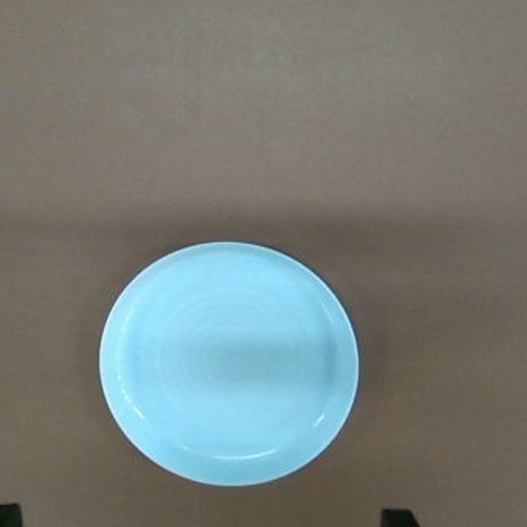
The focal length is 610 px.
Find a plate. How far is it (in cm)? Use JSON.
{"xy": [230, 362], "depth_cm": 44.9}
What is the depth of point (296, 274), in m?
0.43
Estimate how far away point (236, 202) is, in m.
0.42
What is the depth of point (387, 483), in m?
0.47
